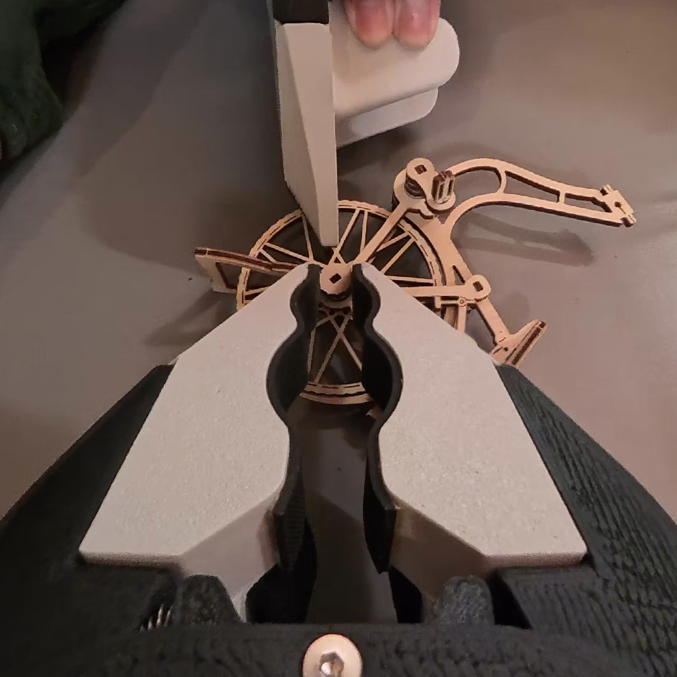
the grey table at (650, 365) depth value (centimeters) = 16
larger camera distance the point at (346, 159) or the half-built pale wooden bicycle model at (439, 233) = point at (346, 159)
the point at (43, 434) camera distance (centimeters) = 17
